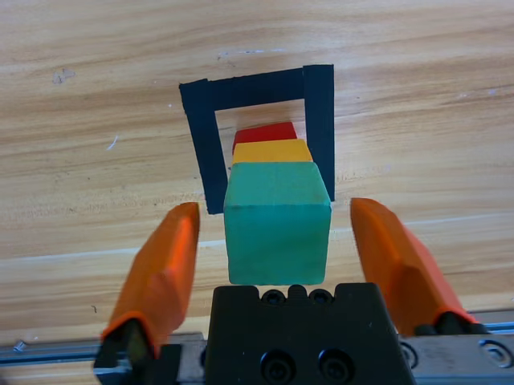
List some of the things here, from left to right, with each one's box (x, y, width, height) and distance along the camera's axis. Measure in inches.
- green block: [224, 162, 108, 123]; 4.6 in
- red block: [232, 122, 65, 31]; 8.4 in
- yellow block: [233, 139, 79, 25]; 6.4 in

